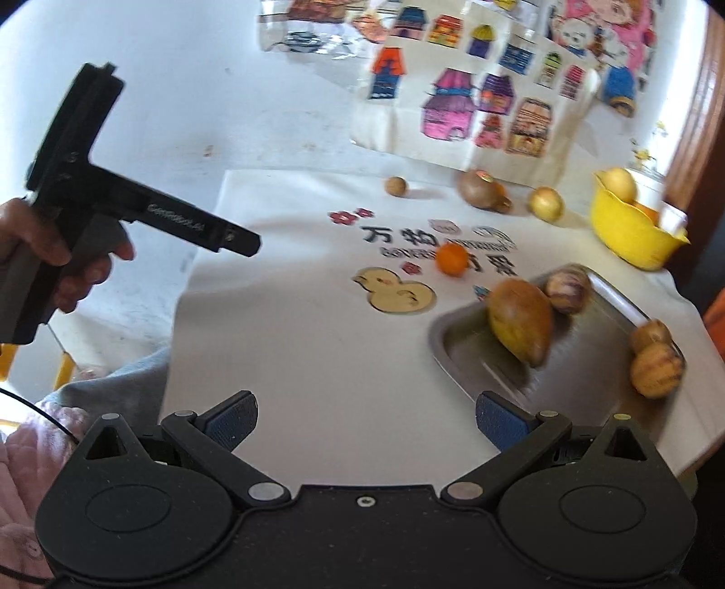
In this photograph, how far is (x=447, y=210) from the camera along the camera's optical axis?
0.431 metres

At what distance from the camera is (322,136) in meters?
0.424

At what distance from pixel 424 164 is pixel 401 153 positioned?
4.9cm

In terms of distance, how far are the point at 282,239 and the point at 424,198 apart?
0.223 m

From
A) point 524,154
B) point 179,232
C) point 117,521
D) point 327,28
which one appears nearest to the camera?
point 117,521

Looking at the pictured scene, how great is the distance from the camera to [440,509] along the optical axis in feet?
0.164

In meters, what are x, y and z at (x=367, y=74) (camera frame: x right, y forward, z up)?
(0.002, 0.365, 0.310)

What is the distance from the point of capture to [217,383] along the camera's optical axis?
0.653 ft

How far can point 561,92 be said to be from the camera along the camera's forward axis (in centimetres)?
38.3

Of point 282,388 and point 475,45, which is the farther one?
point 475,45

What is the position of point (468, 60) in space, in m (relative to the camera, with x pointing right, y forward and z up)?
(0.139, 0.351, 0.342)

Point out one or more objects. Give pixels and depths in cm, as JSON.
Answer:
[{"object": "yellow bowl", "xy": [630, 236], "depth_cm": 40.2}, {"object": "small brown ball-like fruit", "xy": [397, 186], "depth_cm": 42.3}, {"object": "kiwi", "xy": [478, 188], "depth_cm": 43.5}, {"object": "yellow fruit", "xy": [546, 204], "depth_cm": 45.8}, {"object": "striped round fruit", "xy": [567, 289], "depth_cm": 28.7}, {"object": "mango", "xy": [521, 321], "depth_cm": 23.6}]

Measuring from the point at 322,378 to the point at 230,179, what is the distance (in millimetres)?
325

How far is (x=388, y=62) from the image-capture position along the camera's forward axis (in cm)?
35.3

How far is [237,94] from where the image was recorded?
1.176 ft

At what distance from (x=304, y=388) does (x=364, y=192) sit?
0.301 meters

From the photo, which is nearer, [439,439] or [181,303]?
[439,439]

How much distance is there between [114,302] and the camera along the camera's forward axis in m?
0.564
